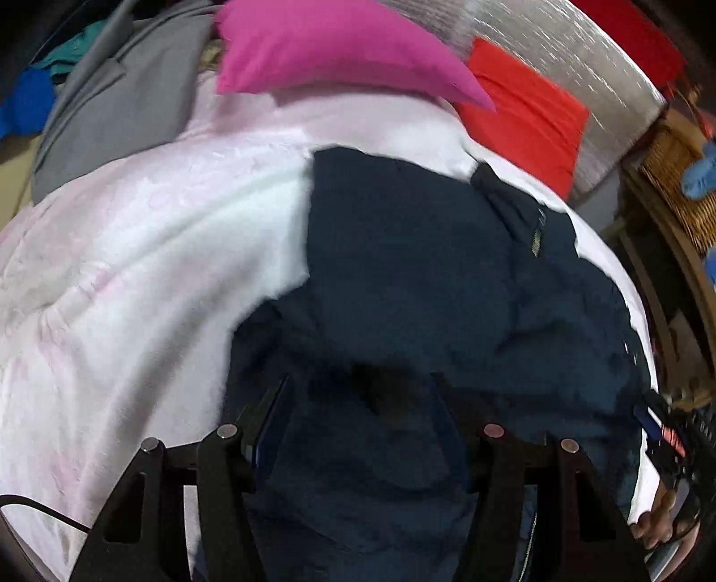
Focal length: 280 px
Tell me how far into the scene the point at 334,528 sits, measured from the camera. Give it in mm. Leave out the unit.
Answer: 104
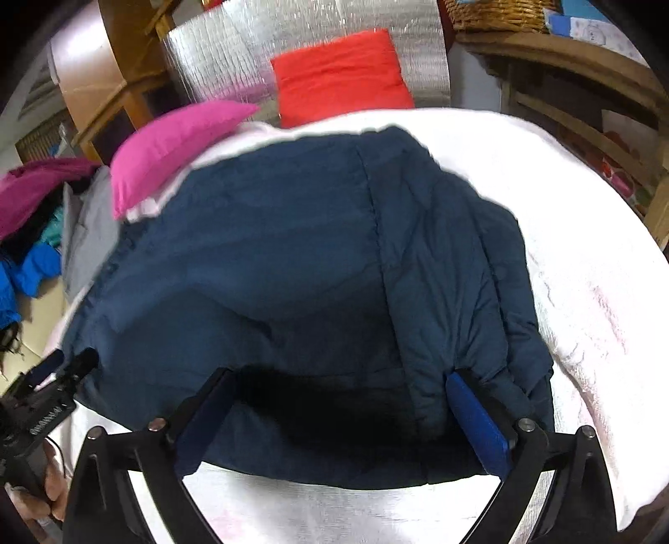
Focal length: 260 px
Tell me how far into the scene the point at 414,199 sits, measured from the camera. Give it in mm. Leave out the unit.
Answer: 160
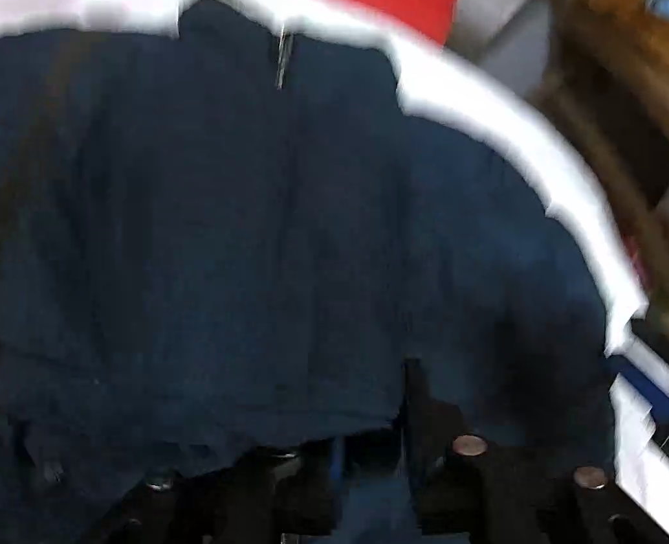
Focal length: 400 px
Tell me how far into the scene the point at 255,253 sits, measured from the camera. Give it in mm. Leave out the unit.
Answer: 128
